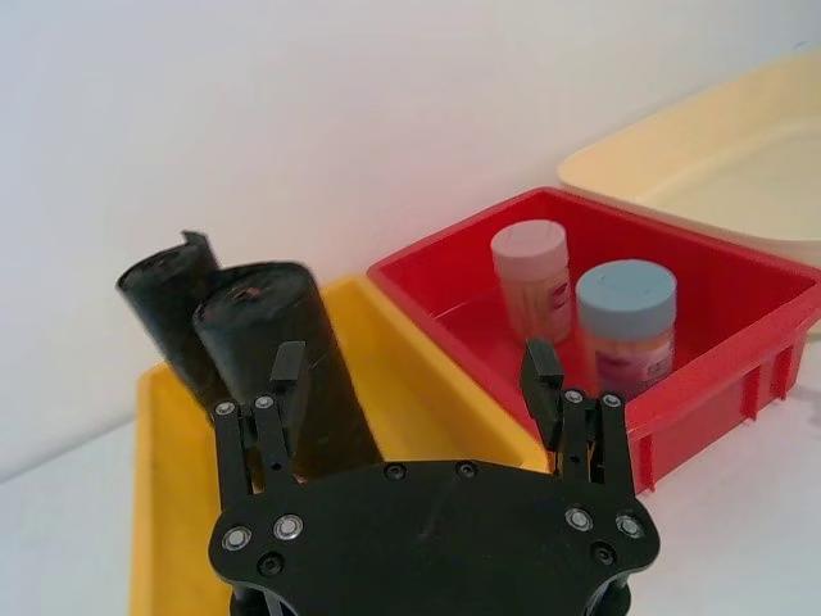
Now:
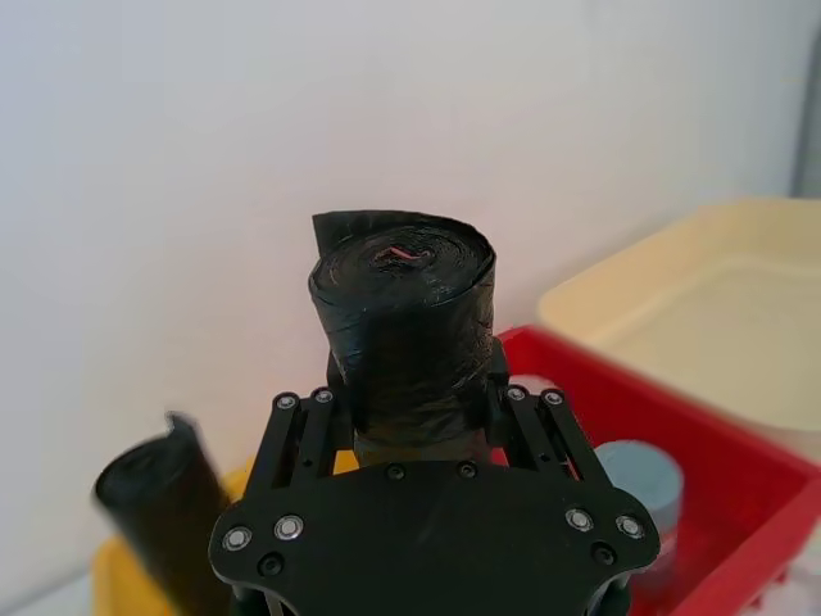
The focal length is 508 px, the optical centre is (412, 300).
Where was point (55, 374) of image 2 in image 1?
[65, 271]
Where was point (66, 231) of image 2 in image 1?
[56, 134]
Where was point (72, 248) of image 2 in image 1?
[64, 151]
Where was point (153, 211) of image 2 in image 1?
[134, 113]
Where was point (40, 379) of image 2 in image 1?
[52, 276]
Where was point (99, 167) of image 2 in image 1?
[78, 71]
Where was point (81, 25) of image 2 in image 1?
out of view
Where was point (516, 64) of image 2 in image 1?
out of view
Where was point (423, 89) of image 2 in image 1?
out of view
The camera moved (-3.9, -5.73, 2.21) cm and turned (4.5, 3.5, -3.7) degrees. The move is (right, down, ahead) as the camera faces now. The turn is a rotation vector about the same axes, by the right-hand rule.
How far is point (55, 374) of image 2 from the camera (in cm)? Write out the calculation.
Match in image 1: (65, 271)
Lens distortion: small
With the camera's turn undone = (65, 271) rotated by (-4.5, -3.5, 3.7) degrees = (20, 286)
Shift in y = 286 - 374 = -88 px
Pixels from centre = 286 - 300 = -14 px
Depth = (focal length · move down - pixels from centre · move ahead) / shift = (508 · (-5.73) - (-14) · 2.21) / (-88) = (-2910.84 - (-30.94)) / (-88) = -2879.9 / (-88) = 32.7 cm
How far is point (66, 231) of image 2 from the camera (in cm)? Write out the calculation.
Match in image 1: (56, 134)
Lens distortion: small
With the camera's turn undone = (56, 134) rotated by (-4.5, -3.5, 3.7) degrees = (28, 147)
Shift in y = 147 - 231 = -84 px
Pixels from centre = 147 - 300 = -153 px
Depth = (focal length · move down - pixels from centre · move ahead) / shift = (508 · (-5.73) - (-153) · 2.21) / (-84) = (-2910.84 - (-338.13)) / (-84) = -2572.71 / (-84) = 30.6 cm
